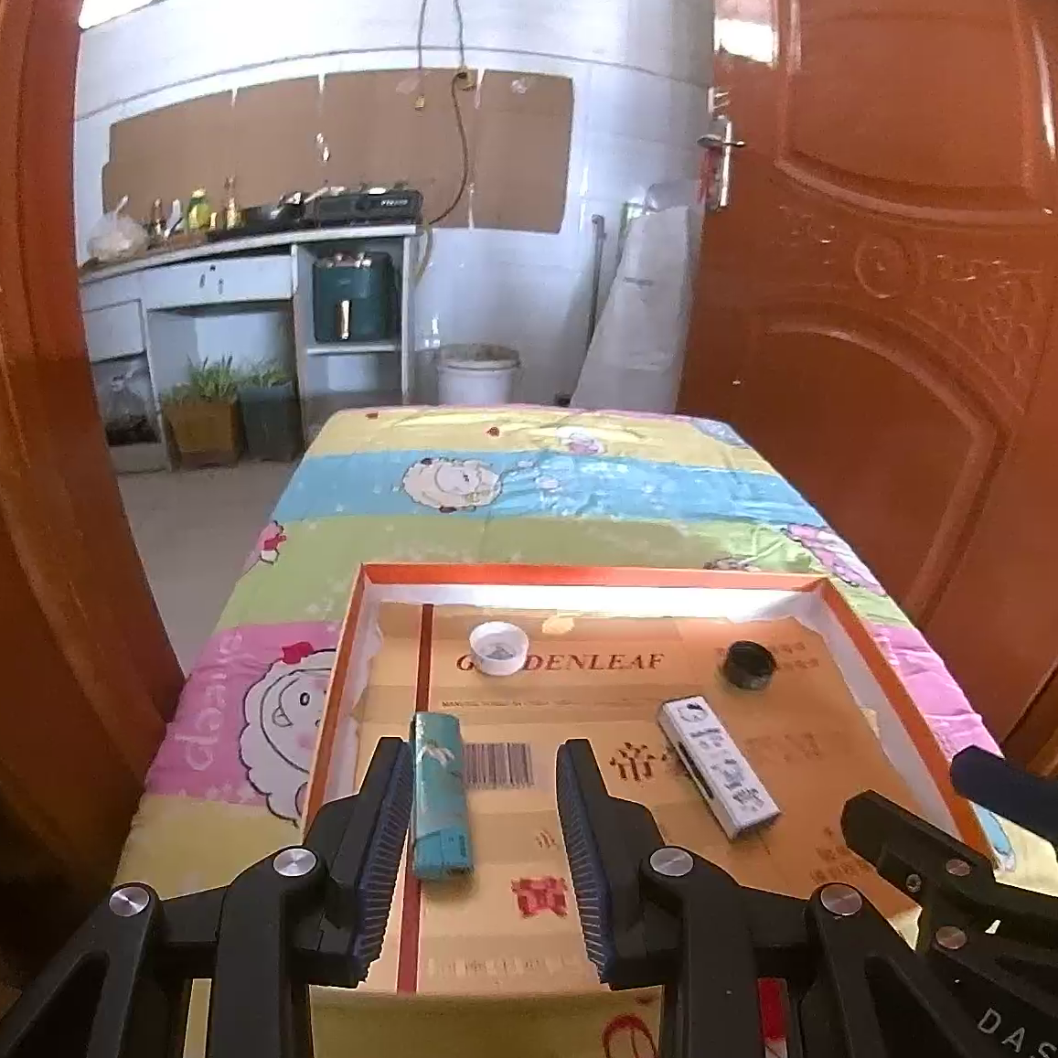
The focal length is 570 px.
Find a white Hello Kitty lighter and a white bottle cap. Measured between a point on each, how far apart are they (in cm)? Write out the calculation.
White Hello Kitty lighter: pixel (719, 766), depth ≈ 23.1 cm
White bottle cap: pixel (499, 647), depth ≈ 29.6 cm
Gap across the image ≈ 11.0 cm
Depth gap = 29.6 - 23.1 = 6.5 cm
Total distance = √(gap across the image² + depth gap²) = √(11.0² + 6.5²) = 12.8 cm
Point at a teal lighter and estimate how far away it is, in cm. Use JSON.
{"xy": [440, 796], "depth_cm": 21.5}
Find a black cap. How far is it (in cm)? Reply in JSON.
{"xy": [751, 666], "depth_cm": 29.0}
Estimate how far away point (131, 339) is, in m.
1.37
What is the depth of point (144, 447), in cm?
161.8
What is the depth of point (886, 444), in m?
0.59
